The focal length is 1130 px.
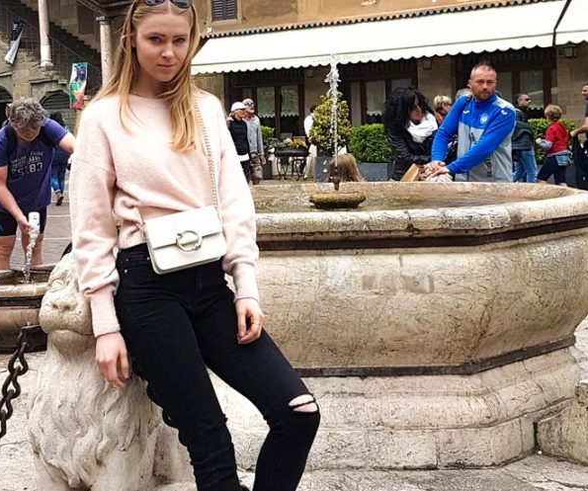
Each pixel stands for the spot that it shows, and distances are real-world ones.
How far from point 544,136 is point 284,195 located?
12.4 metres

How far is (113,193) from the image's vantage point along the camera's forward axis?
2.97m

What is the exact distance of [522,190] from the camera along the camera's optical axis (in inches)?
274

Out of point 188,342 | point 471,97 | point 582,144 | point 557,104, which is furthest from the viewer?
point 557,104

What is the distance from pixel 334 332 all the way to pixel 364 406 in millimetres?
351

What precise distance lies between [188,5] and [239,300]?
2.64 ft

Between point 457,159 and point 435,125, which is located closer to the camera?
point 457,159

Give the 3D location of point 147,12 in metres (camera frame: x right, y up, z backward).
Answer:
(-0.38, 0.61, -2.95)

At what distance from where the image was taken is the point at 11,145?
25.4 feet

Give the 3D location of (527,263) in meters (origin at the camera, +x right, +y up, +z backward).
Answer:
(0.98, -0.08, -4.83)

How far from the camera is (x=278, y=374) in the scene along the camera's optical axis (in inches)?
115

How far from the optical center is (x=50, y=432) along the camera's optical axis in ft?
10.1

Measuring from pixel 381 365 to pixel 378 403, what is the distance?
0.55 feet

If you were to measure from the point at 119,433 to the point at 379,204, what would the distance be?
4254 mm

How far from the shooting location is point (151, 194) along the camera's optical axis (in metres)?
2.92

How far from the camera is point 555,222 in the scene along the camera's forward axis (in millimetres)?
5084

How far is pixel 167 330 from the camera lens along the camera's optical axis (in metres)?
2.87

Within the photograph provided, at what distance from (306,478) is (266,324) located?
653 mm

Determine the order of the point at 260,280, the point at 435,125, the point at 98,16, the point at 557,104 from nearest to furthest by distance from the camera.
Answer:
1. the point at 260,280
2. the point at 435,125
3. the point at 557,104
4. the point at 98,16

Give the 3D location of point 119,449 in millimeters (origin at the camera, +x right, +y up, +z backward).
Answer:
(-481, -561, -3076)

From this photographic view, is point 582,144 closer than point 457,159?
No

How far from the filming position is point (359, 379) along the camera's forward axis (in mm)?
4818

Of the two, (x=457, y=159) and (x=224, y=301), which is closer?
(x=224, y=301)
